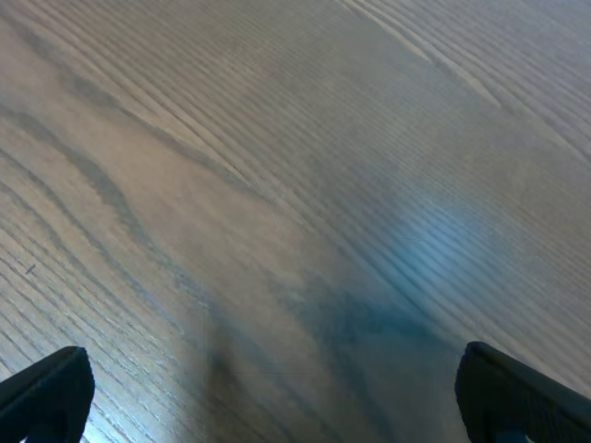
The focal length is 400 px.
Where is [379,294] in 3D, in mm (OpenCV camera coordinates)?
(45, 40, 221)

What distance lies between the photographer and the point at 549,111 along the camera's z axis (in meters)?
0.315

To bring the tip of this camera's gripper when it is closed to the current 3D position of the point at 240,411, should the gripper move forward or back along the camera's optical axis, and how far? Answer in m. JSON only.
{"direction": "forward", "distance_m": 0.087}

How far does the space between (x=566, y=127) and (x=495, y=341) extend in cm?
18.6

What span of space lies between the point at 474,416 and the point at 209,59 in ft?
0.852

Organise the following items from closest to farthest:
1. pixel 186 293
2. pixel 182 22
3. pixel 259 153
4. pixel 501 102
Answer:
pixel 186 293, pixel 259 153, pixel 182 22, pixel 501 102

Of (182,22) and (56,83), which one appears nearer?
(56,83)

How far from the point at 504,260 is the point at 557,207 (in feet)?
0.207

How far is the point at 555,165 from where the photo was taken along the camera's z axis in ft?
0.954

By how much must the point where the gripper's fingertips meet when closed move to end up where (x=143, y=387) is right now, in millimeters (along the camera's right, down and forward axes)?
(-62, 42, 83)

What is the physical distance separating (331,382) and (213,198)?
0.116 m

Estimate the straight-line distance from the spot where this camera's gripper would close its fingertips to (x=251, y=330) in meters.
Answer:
0.107

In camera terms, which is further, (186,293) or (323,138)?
(323,138)

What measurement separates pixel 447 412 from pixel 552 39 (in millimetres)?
328

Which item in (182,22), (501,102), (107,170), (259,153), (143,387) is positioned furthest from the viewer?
(501,102)

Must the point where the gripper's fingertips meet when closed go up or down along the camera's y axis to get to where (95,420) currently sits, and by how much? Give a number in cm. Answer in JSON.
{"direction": "down", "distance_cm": 5.4}

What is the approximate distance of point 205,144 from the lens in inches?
9.47

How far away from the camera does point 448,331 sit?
0.723 feet

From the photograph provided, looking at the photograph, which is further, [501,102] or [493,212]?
[501,102]

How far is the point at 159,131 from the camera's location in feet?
0.783

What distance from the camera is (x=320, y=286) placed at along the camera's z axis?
217mm

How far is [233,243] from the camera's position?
0.712ft

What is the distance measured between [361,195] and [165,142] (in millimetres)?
123

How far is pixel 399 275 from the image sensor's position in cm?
22.9

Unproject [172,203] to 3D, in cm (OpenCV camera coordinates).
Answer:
(-6.9, -1.0, 22.0)

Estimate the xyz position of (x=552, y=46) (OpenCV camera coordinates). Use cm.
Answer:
(21.7, -14.9, 35.3)

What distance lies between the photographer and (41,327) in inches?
7.06
